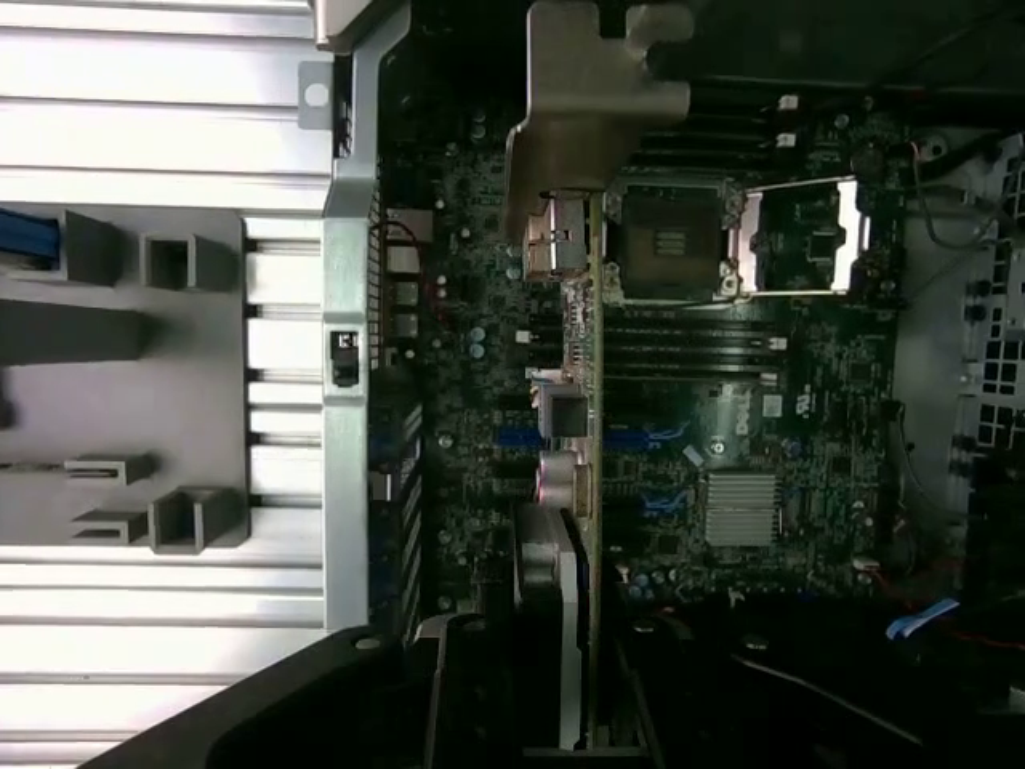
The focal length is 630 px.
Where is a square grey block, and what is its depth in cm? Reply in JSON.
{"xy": [176, 263], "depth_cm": 36.4}
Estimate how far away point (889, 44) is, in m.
0.311
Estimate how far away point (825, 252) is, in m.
0.375
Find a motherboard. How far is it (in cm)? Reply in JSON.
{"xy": [745, 396], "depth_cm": 38.3}
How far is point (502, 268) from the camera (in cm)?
37.1
